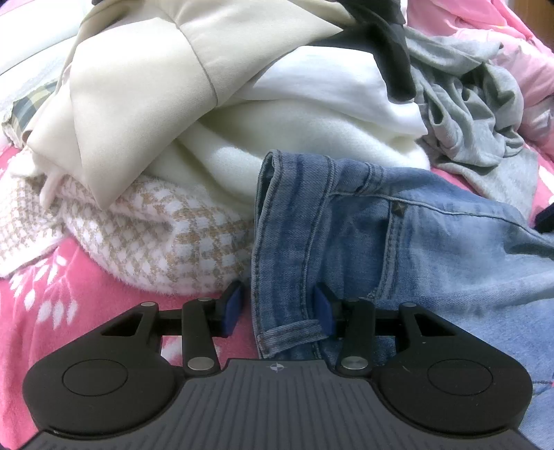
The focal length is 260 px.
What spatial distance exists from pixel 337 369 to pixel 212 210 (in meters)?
0.120

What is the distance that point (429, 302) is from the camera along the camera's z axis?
0.138 m

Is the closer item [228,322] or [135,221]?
[228,322]

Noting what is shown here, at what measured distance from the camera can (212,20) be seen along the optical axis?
4.87 inches

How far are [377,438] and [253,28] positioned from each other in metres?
0.196

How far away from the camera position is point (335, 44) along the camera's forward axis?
0.484 ft

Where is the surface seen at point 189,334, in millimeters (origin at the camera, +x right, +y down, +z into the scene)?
(-28, 34, 74)

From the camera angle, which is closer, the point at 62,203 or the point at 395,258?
the point at 395,258

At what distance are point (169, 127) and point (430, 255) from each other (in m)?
0.182

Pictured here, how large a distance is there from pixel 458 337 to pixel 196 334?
8.4 cm

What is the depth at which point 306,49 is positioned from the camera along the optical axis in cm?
13.9

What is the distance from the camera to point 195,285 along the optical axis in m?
0.150

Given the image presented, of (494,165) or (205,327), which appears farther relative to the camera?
(494,165)

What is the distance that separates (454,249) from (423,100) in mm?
205

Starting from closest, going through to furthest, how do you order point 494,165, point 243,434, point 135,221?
point 243,434 < point 135,221 < point 494,165

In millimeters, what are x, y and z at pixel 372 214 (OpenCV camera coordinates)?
(56, -8, 148)

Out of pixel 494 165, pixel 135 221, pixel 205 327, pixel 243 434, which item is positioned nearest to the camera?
pixel 243 434

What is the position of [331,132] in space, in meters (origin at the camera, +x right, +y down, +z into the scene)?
(0.032, -0.057, 0.146)

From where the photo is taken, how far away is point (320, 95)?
142 millimetres

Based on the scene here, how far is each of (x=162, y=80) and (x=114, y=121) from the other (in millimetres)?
39

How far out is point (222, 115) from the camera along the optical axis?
0.154m

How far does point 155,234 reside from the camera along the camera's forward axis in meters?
0.155

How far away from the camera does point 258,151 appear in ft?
0.511
